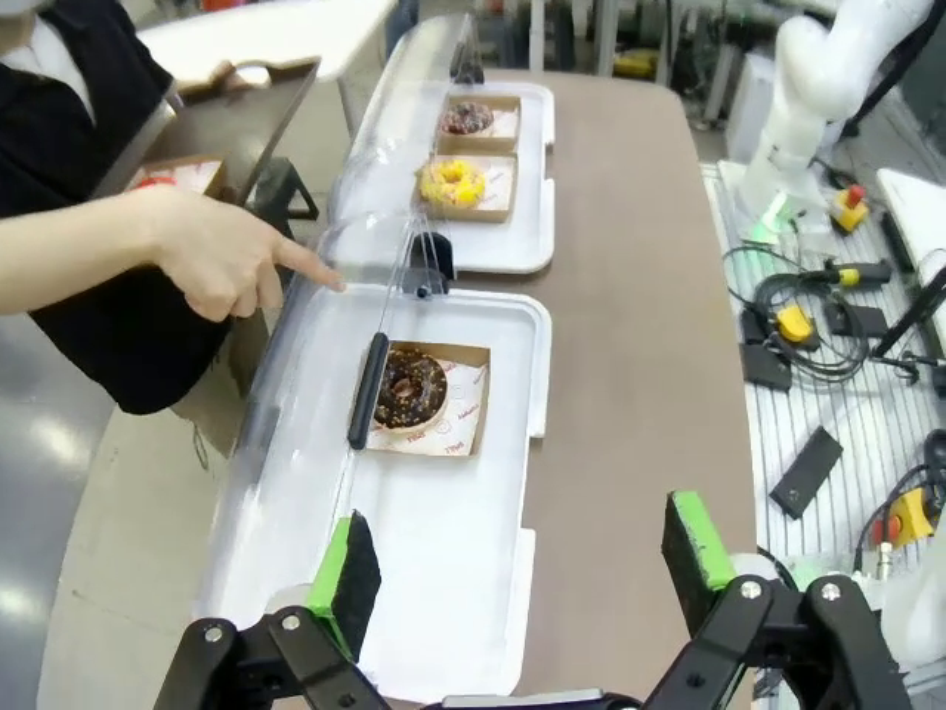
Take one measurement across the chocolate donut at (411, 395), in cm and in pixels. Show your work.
Real span ≈ 8.9 cm
Opposite edges: (403, 431), (423, 353)
Span in the image = sqrt((423 - 403)^2 + (431 - 353)^2) = 81 px
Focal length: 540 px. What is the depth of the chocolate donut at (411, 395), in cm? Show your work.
Depth = focal length * real span / span in the image = 540 * 8.9 / 81 = 59.3 cm
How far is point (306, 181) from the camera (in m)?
1.966
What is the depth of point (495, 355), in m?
0.616
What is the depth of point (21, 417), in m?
1.576
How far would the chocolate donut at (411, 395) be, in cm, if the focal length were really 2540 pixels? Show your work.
Depth = focal length * real span / span in the image = 2540 * 8.9 / 81 = 279.1 cm
